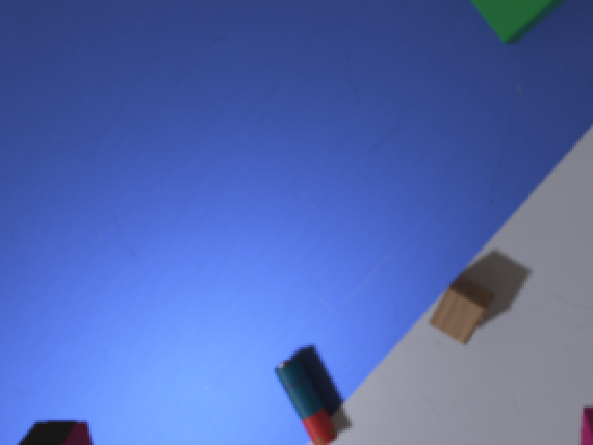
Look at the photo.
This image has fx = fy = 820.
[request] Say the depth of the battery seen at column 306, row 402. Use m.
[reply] 0.444 metres
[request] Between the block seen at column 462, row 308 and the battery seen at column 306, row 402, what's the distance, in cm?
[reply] 11.0 centimetres
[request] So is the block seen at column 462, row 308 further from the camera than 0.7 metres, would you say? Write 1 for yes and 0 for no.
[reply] 0
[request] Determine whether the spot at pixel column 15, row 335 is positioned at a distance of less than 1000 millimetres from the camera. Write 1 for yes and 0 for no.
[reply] 1
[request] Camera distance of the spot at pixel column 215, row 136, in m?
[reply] 0.452 metres
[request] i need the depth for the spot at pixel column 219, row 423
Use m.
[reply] 0.488 metres
